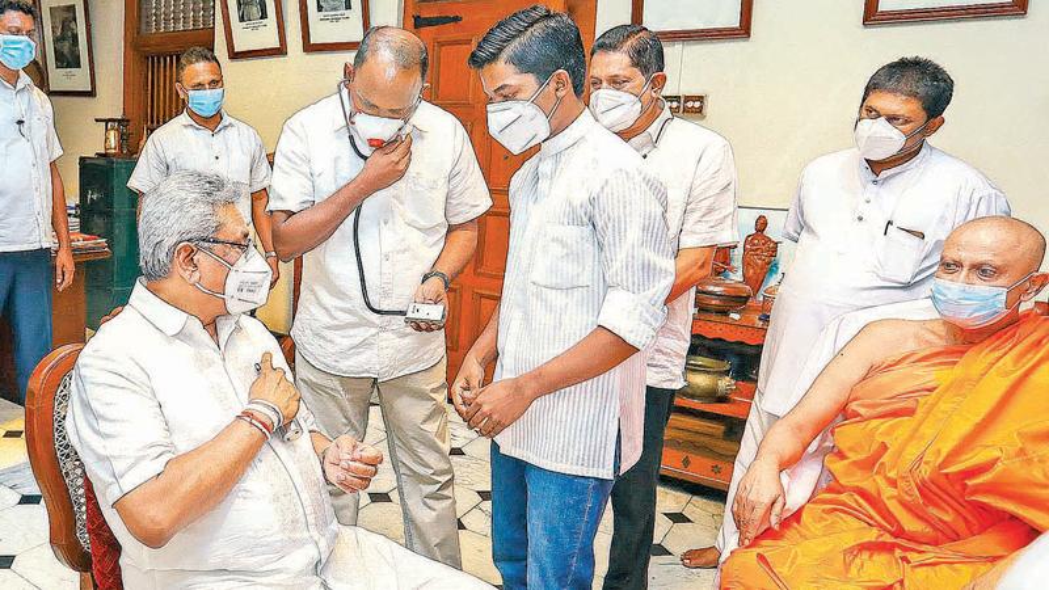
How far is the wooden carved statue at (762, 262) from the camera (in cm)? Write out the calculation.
Edges: (764, 215), (755, 298)
Real size ≈ 36.6 cm
Size in pixels = √((764 - 755)² + (298 - 215)²) = 83 px
Focal length ≈ 710 px
Depth = focal length · real size / size in pixels = 710 · 36.6 / 83 = 313.1 cm
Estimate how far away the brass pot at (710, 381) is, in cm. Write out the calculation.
Edges: (681, 388), (735, 388)
Real size ≈ 22.4 cm
Size in pixels = 735 - 681 = 54 px
Depth = focal length · real size / size in pixels = 710 · 22.4 / 54 = 294.5 cm
